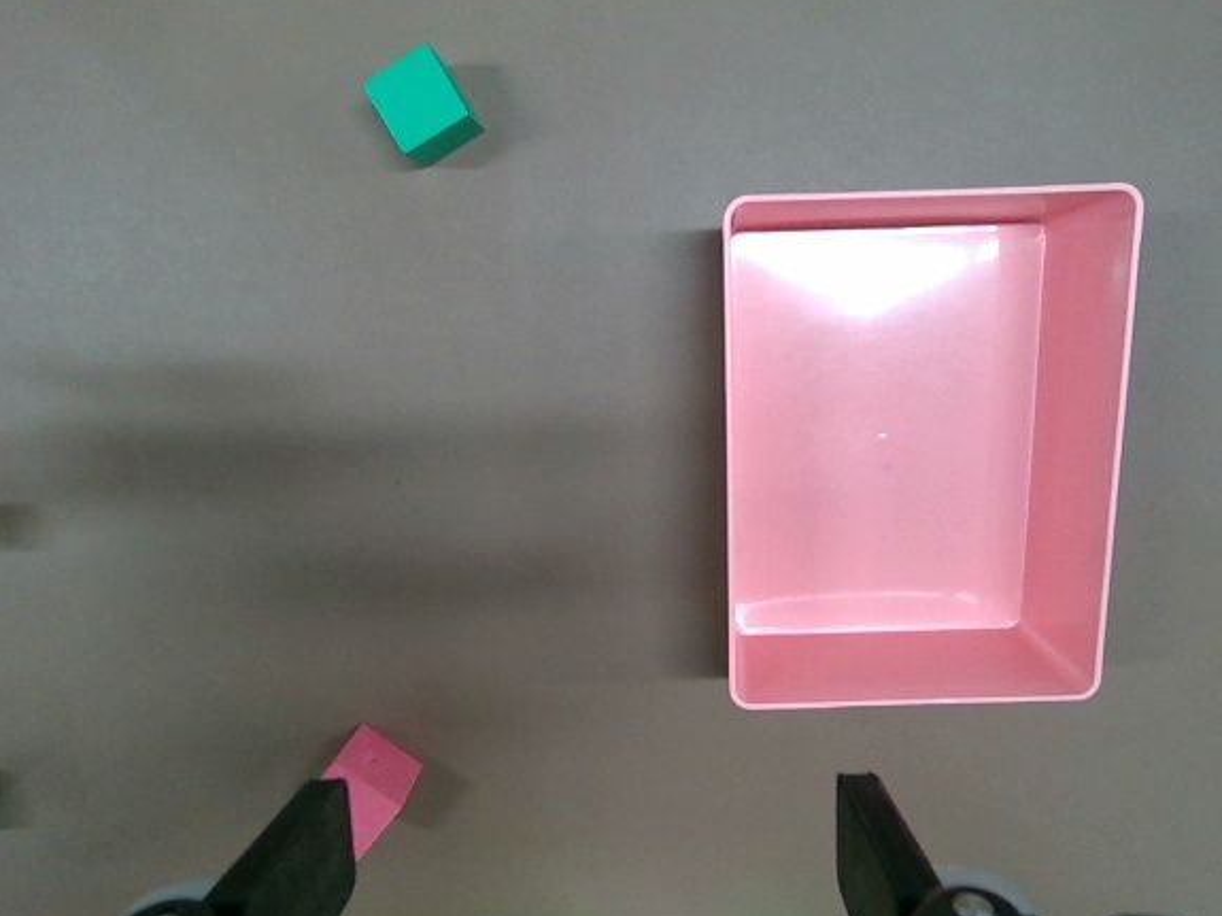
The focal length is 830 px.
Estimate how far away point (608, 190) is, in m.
0.562
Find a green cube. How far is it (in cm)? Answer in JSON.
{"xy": [428, 117], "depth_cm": 50.6}
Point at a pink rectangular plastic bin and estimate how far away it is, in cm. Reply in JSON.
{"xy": [929, 345], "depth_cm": 58.0}
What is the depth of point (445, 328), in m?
0.586
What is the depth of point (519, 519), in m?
0.616
